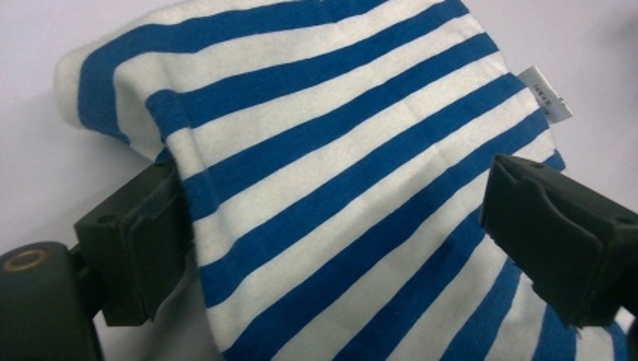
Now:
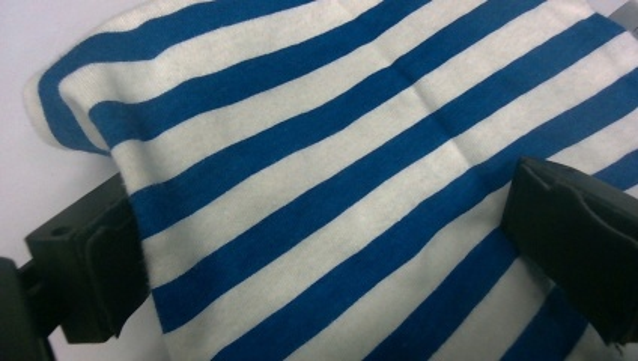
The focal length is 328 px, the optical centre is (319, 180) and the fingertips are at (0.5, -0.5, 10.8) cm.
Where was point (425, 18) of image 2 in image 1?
[407, 53]
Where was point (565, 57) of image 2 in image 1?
[498, 97]
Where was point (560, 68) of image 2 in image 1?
[496, 103]
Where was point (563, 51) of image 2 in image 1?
[497, 92]
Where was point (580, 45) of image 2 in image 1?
[504, 91]
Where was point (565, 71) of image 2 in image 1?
[499, 106]
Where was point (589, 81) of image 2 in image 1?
[512, 115]
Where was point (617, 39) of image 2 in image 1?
[523, 91]
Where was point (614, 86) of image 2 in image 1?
[524, 121]
